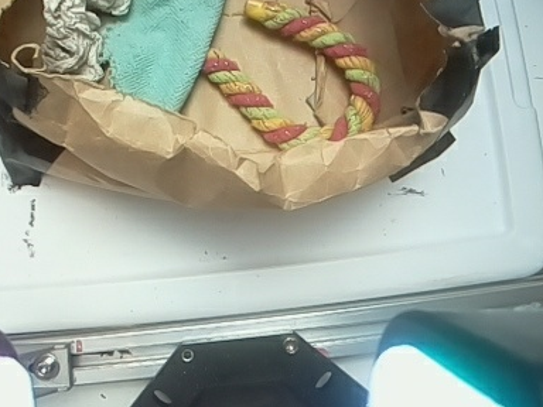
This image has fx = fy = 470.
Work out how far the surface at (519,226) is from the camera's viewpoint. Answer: Measured from the camera, the surface at (519,226) is 31.1 cm away.
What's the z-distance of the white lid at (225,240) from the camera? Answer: The white lid at (225,240) has a depth from the camera of 28.8 cm.
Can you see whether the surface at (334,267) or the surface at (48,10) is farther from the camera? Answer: In this photo, of the surface at (334,267) and the surface at (48,10), the more distant one is the surface at (334,267).
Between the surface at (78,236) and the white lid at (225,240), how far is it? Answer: The straight-line distance between the white lid at (225,240) and the surface at (78,236) is 9.2 cm.
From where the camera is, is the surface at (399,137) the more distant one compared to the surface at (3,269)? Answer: No
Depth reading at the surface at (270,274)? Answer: The estimated depth of the surface at (270,274) from the camera is 29.0 cm.
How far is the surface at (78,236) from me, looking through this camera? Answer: The distance from the camera to the surface at (78,236) comes out to 27.7 cm.
